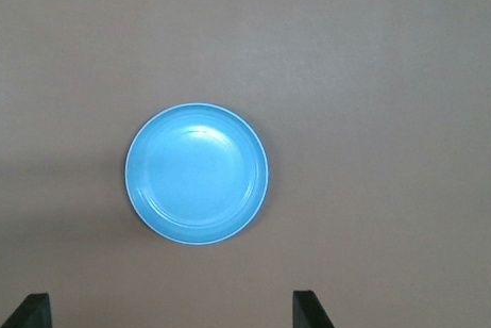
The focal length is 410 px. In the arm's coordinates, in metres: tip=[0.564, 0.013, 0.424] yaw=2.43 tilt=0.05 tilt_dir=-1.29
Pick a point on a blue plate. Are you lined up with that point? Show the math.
Blue plate: at (196, 171)
Where the gripper would land: (201, 162)
Error right in the picture: about -0.008 m
Error up in the picture: about -0.012 m
Picture right, in the arm's axes = (cos(yaw), sin(yaw)) = (cos(2.43), sin(2.43)) = (-0.757, 0.653)
Picture up, in the arm's axes = (-sin(yaw), cos(yaw)) = (-0.653, -0.757)
Move = error right * picture right + error up * picture up = -0.008 * (-0.757, 0.653) + (-0.012) * (-0.653, -0.757) = (0.014, 0.004) m
Goal = tip + move = (0.564, 0.013) + (0.014, 0.004) = (0.578, 0.017) m
Distance to move = sqrt(0.014^2 + 0.004^2) = 0.015 m
Lined up (within 0.02 m)? 0.015 < 0.02, so yes
